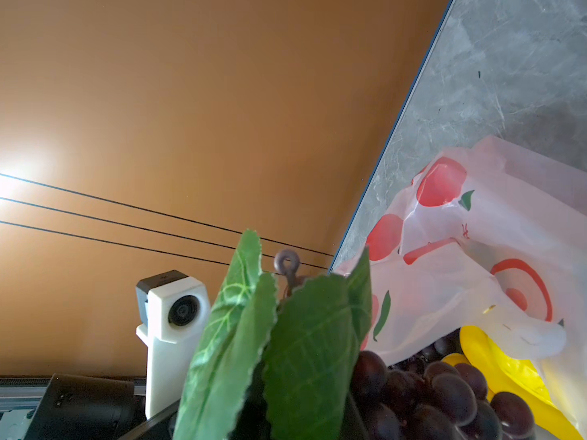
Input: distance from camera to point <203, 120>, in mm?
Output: ~468mm.
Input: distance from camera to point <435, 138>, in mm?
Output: ~419mm.
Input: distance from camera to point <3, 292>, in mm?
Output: ~478mm.
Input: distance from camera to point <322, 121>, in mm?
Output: ~528mm.
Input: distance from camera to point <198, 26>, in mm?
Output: ~419mm.
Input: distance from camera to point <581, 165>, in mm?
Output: ~253mm.
